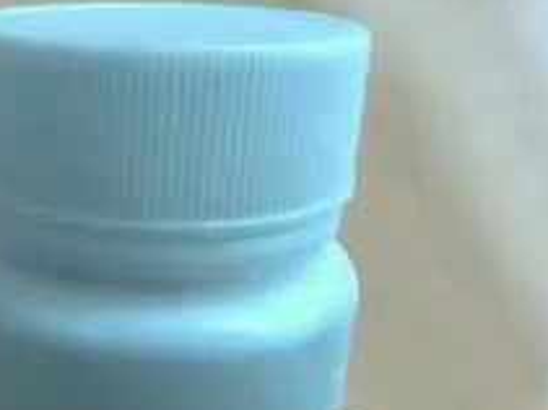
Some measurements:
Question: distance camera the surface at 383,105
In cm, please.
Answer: 29.2 centimetres

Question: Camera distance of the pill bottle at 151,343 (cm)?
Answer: 6.1 centimetres

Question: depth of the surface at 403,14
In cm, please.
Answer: 30.3 centimetres

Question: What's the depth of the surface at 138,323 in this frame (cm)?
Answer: 6.1 centimetres

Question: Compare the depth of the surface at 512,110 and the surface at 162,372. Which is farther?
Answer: the surface at 512,110

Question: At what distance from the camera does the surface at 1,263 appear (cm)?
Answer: 6.2 centimetres

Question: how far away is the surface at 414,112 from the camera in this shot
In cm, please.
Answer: 29.5 centimetres

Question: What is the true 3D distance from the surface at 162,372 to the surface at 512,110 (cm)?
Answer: 26.3 centimetres

